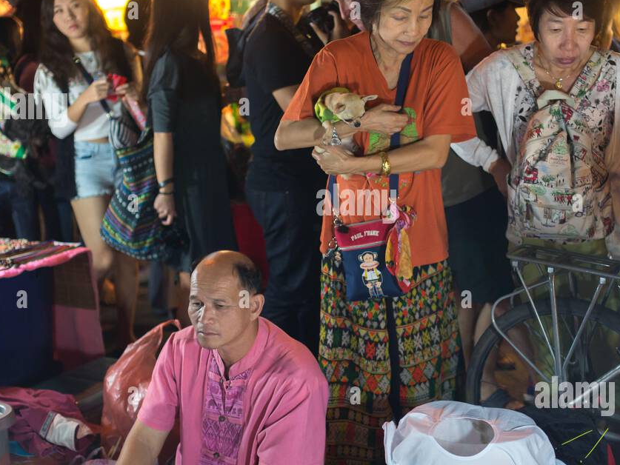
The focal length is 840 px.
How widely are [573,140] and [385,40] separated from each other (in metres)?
0.78

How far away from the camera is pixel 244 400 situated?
7.97ft

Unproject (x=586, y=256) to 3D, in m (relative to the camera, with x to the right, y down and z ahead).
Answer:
(0.96, 0.08, 2.87)

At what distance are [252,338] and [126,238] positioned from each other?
1.92 metres

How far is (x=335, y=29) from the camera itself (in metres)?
4.12

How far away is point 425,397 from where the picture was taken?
9.42ft

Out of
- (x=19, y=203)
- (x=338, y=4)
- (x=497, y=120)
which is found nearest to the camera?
(x=497, y=120)

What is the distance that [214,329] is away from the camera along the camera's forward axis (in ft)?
7.70

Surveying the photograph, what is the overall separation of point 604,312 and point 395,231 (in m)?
0.88

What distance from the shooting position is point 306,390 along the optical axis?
234 cm

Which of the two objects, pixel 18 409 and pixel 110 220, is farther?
pixel 110 220

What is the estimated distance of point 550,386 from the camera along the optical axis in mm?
3045

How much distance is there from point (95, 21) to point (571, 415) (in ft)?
9.78

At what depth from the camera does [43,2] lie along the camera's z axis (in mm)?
4256

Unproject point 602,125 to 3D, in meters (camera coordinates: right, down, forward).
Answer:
(1.01, -0.37, 2.85)

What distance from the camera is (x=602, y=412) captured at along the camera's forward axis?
292cm

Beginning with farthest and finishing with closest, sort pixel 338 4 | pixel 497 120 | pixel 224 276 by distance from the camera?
pixel 338 4 > pixel 497 120 > pixel 224 276

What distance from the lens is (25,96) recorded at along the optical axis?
450 cm

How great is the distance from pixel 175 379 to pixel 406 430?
2.37 ft

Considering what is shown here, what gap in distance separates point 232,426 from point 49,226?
2.99 metres

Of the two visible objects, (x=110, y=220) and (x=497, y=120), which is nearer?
(x=497, y=120)

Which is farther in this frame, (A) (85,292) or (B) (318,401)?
(A) (85,292)

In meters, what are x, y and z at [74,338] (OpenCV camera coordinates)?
(-1.14, 0.52, 4.15)
